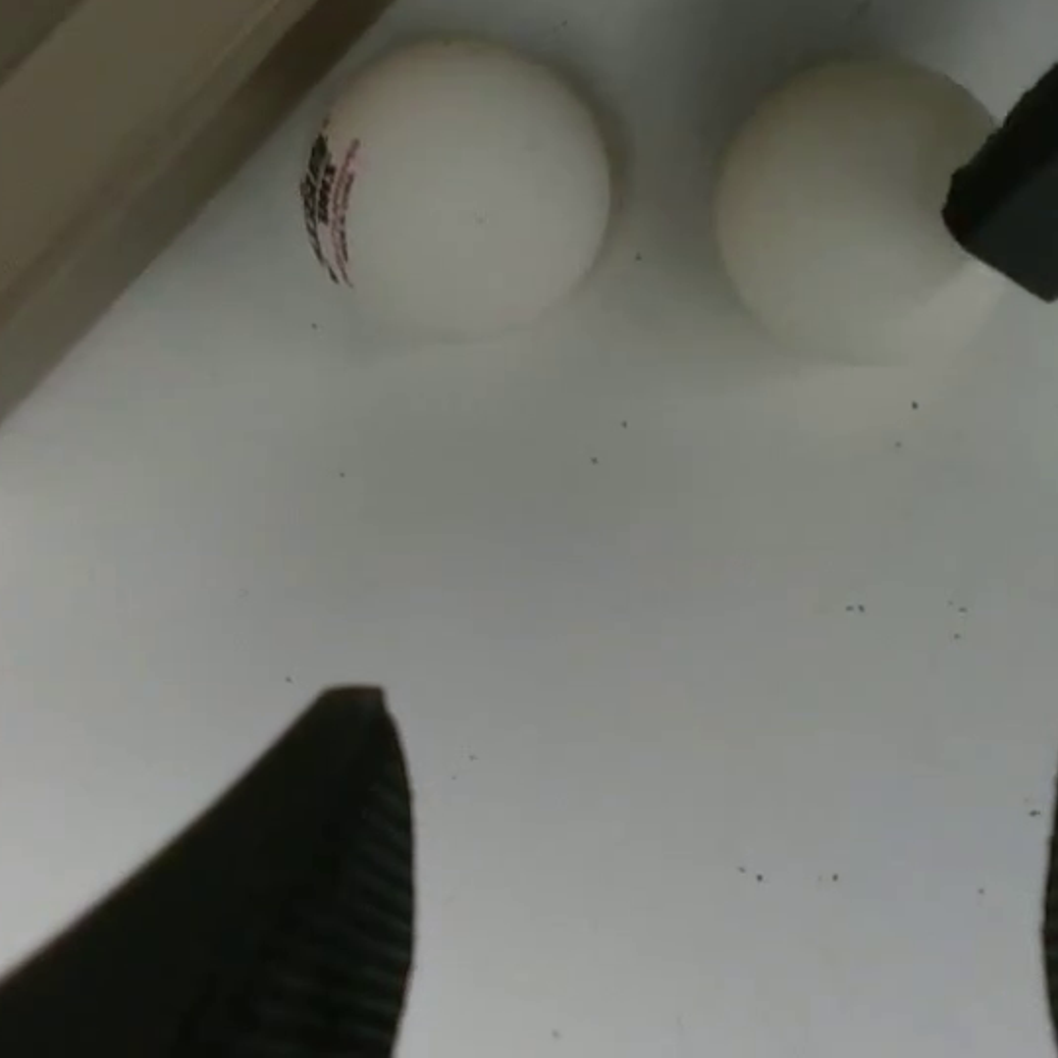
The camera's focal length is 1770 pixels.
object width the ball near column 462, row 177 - 39 millimeters
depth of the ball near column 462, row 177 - 225 millimeters
